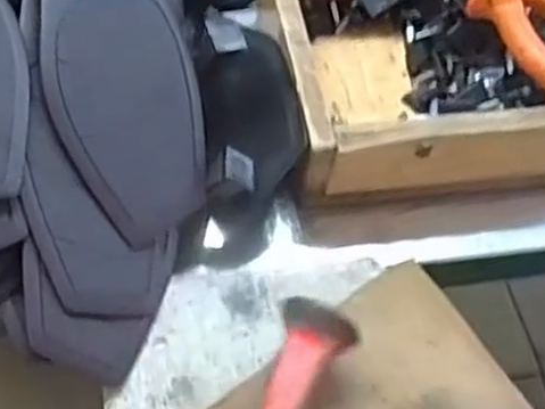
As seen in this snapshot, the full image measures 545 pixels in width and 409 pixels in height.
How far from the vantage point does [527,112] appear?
17.07 inches

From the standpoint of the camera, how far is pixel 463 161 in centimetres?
46.6

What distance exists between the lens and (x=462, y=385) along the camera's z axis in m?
0.394

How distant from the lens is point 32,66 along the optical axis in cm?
35.8

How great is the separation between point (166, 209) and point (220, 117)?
0.071 metres

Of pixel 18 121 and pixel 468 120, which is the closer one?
pixel 18 121

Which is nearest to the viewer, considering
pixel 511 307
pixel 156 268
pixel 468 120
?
pixel 156 268

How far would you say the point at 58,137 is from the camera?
35.9cm

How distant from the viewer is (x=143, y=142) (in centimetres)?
38.8

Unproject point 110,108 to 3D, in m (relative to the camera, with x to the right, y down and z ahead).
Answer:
(-0.080, -0.047, 0.378)

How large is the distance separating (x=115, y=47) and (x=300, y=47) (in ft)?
0.363

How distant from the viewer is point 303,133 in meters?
0.414

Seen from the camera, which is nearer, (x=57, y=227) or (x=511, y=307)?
(x=57, y=227)

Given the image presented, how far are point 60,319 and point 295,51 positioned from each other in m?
0.196

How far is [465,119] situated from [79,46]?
0.670ft

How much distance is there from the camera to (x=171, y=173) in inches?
15.60

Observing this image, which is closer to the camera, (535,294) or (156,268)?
(156,268)

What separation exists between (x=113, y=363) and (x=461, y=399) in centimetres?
16.0

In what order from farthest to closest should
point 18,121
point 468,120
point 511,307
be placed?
1. point 511,307
2. point 468,120
3. point 18,121

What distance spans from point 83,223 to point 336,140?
135mm

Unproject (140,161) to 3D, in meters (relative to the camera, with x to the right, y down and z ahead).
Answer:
(-0.066, -0.022, 0.387)

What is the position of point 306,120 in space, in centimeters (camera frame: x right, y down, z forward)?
(1.6, -4.4, 41.6)

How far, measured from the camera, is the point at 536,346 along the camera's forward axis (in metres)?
1.319
